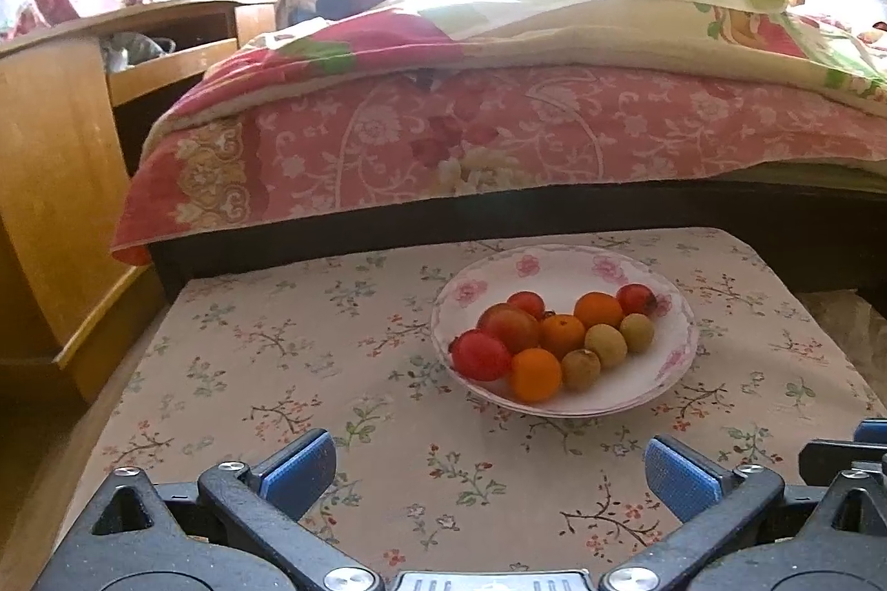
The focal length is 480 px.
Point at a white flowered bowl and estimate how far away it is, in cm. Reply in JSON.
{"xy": [561, 273], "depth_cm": 39.0}
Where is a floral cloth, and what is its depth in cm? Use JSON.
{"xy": [447, 480], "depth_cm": 26.5}
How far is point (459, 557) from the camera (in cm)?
22.7
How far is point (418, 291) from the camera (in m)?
0.411
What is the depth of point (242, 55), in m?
0.412
